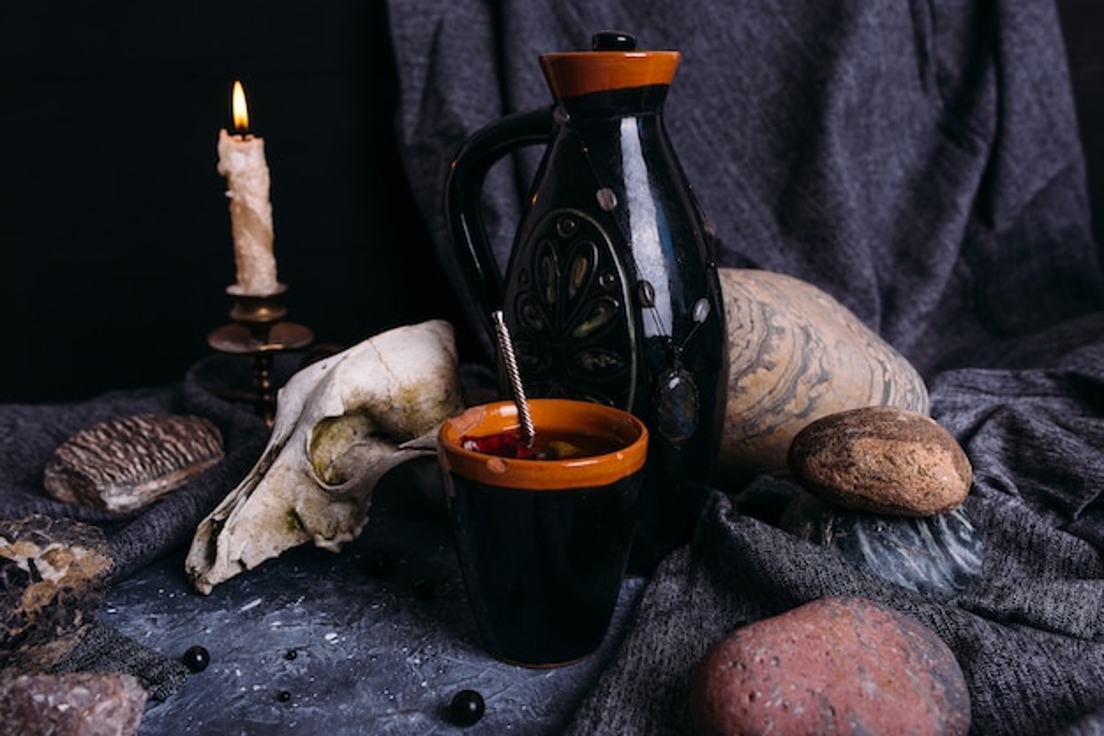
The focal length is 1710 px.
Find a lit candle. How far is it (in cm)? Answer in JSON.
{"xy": [247, 202], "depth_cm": 92.9}
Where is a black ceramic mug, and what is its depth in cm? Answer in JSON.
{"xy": [544, 523], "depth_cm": 70.8}
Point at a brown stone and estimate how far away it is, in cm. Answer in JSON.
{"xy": [882, 463], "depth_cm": 77.3}
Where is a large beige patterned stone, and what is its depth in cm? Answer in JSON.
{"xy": [798, 369], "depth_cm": 89.0}
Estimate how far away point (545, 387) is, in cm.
80.2
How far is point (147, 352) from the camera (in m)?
1.105
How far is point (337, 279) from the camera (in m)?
1.107
